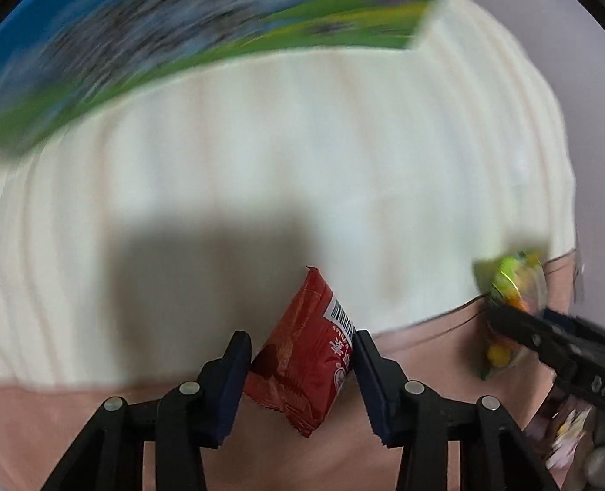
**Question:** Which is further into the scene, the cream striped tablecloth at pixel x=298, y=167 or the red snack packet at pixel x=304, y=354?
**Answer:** the cream striped tablecloth

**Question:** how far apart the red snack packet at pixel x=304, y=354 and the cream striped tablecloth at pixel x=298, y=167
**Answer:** 7.8cm

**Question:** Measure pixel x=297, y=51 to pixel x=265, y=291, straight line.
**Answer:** 12.9cm

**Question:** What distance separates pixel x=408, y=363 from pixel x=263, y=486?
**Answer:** 11.1cm

